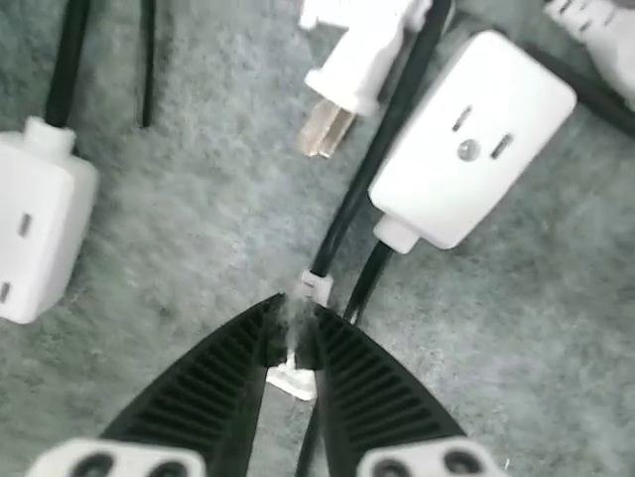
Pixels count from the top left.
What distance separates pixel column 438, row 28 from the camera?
around 4.9 inches
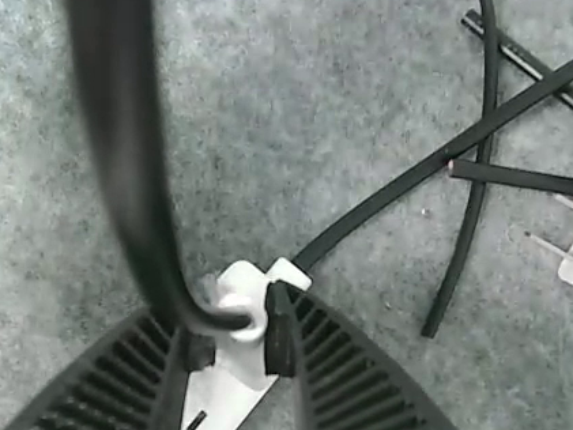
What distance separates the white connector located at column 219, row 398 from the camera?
around 7.0 inches
